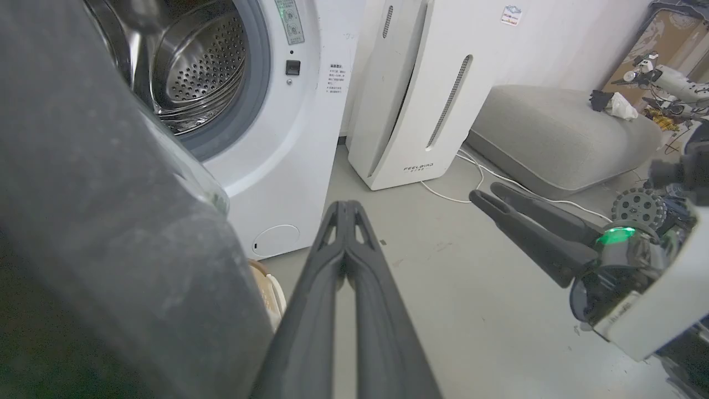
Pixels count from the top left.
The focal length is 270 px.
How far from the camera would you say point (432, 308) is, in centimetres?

69.0 cm.

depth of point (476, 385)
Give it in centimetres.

56.9 cm.

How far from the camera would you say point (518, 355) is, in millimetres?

638 mm.

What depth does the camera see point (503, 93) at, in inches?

48.0 in.

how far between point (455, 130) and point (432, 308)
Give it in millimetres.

583 mm.

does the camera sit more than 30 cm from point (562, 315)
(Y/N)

Y.

